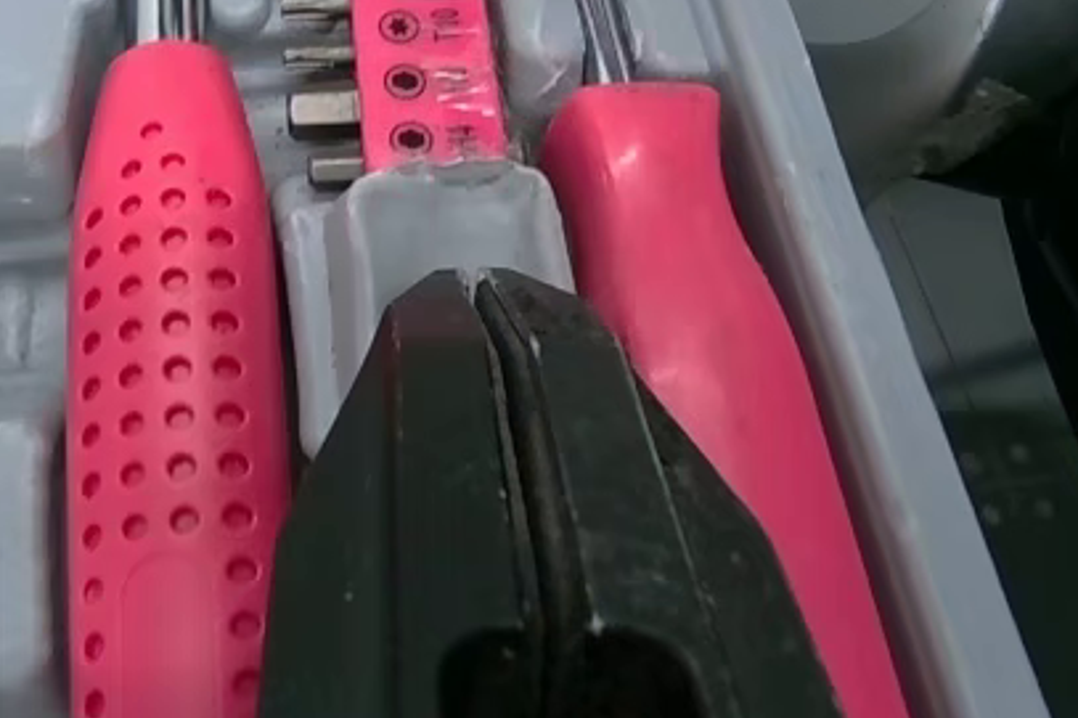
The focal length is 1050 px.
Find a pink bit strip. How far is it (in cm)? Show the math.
Pixel: (419, 14)
Opposite edges: (352, 18), (483, 5)
Span in pixels = sqrt((483 - 352)^2 + (18 - 5)^2) = 132 px
True span: about 1.6 cm
Depth = focal length * true span / span in pixels = 1050 * 1.6 / 132 = 12.7 cm
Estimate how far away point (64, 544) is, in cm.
10.1
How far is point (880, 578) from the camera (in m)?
0.096
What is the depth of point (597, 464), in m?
0.064
